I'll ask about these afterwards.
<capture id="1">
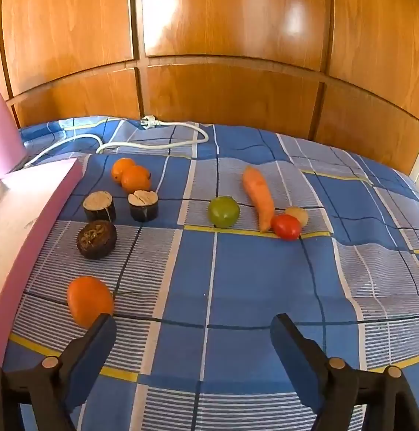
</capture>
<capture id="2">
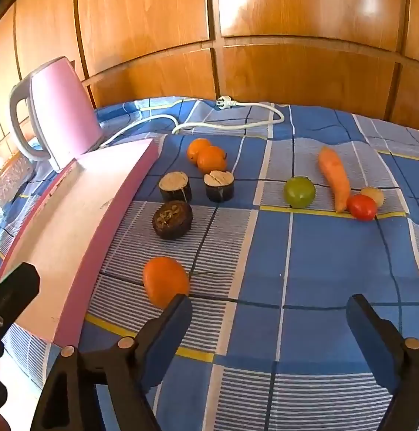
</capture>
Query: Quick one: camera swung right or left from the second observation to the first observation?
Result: Right.
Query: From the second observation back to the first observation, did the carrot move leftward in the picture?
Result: Yes.
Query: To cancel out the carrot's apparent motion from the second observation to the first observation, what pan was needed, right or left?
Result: Left.
